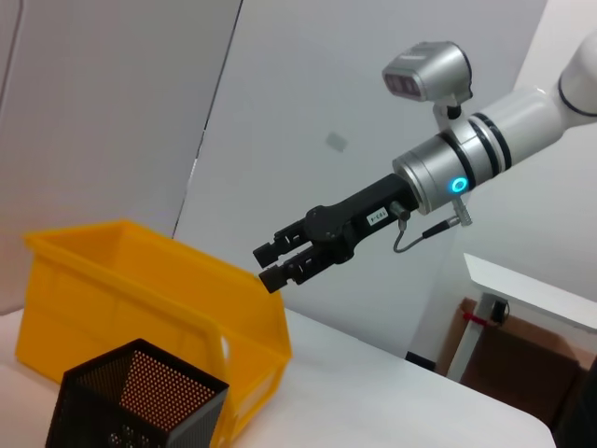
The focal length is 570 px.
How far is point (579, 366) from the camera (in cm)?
240.9
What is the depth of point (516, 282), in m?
2.184
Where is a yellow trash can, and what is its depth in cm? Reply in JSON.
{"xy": [113, 284], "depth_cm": 44.7}
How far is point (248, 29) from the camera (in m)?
0.832
